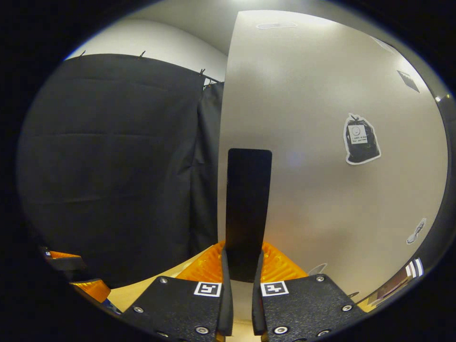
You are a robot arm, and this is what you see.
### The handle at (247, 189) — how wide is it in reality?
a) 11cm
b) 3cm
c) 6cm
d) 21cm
b

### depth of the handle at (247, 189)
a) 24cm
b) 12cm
b

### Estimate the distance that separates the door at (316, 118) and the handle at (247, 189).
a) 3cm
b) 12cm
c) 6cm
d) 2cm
b

